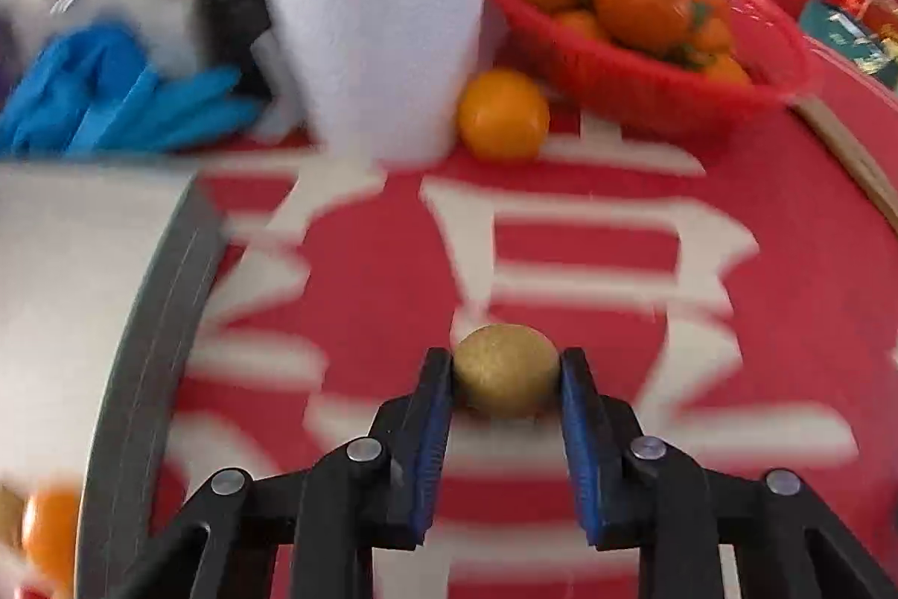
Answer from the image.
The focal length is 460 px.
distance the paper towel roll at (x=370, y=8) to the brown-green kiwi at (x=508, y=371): 11.1 cm
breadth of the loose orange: 3.4 cm
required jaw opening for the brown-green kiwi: 2.6 cm
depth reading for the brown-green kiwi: 10.5 cm
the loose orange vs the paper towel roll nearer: The paper towel roll
